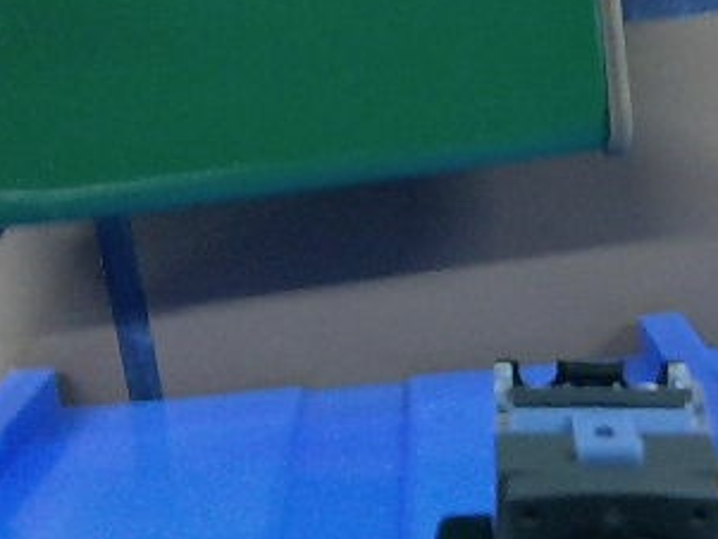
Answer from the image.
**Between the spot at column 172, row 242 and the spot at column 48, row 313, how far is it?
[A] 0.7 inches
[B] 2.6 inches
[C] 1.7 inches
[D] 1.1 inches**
C

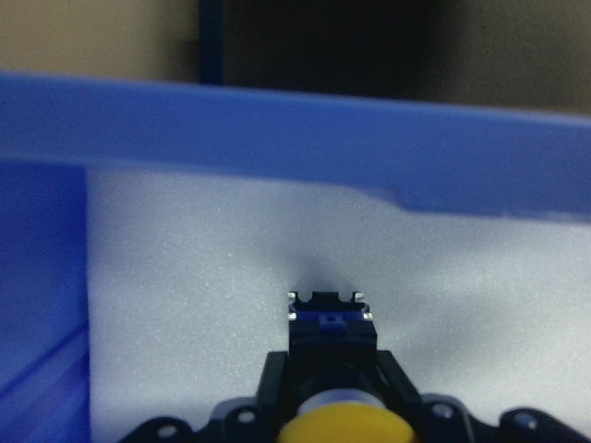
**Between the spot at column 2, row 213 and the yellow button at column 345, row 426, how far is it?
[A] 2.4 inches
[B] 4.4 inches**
B

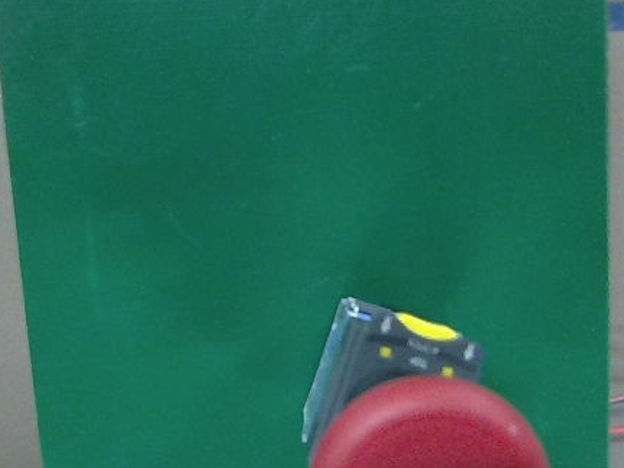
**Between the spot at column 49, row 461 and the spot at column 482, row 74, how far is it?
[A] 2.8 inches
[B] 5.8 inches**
B

